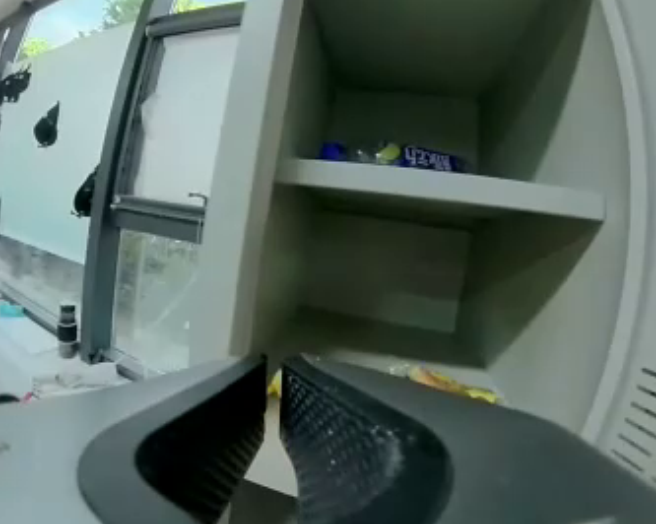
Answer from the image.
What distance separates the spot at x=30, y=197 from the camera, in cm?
114.0 cm.
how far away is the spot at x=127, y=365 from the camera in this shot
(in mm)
1045 mm.
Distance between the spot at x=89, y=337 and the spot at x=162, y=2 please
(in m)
1.516 m.
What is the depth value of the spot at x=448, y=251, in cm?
54.9 cm.
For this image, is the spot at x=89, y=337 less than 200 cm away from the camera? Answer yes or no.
Yes.
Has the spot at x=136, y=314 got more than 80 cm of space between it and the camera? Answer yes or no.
Yes.
